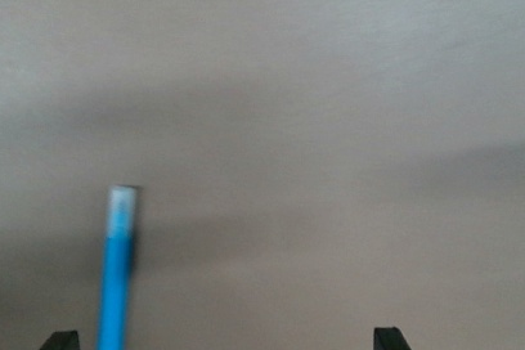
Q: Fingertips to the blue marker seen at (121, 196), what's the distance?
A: Something like 202 mm.
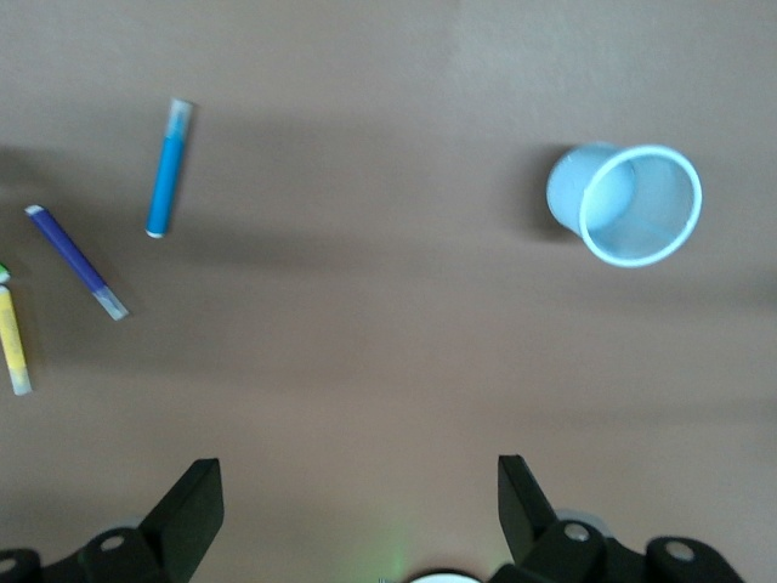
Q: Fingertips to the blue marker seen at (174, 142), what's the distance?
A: Something like 375 mm.
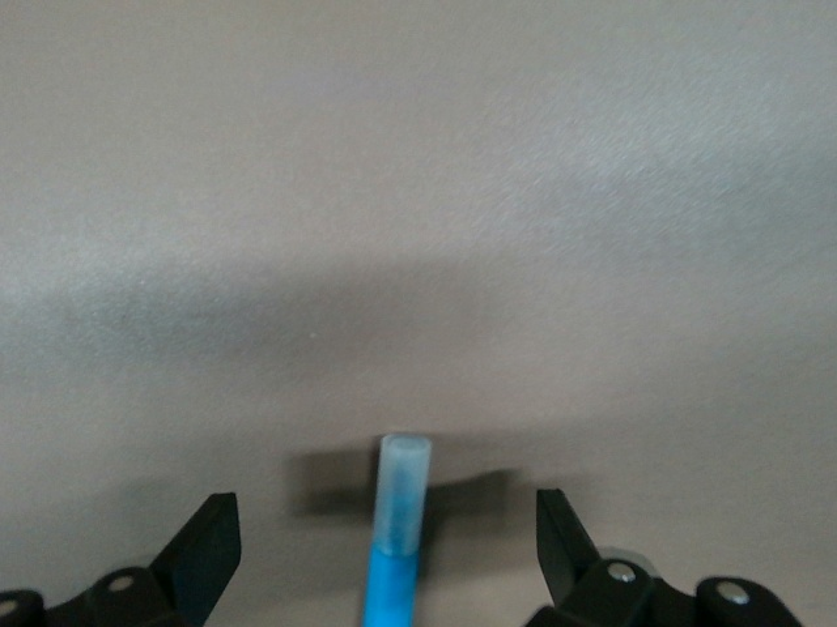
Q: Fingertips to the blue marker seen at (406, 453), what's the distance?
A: Something like 17 mm.
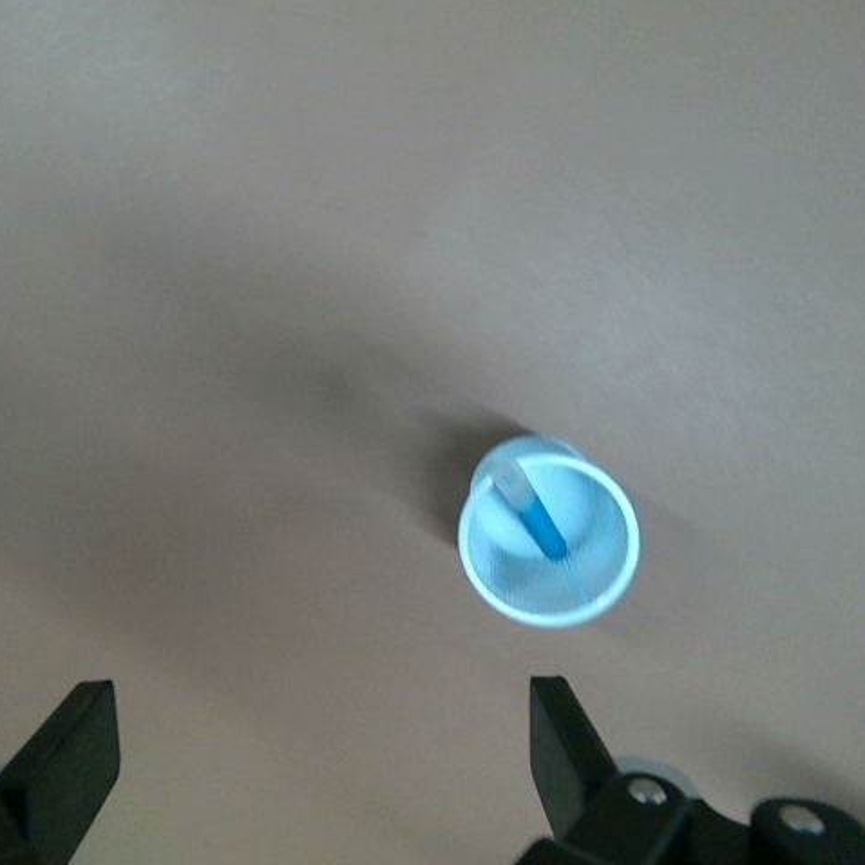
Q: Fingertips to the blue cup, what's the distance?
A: Something like 308 mm.
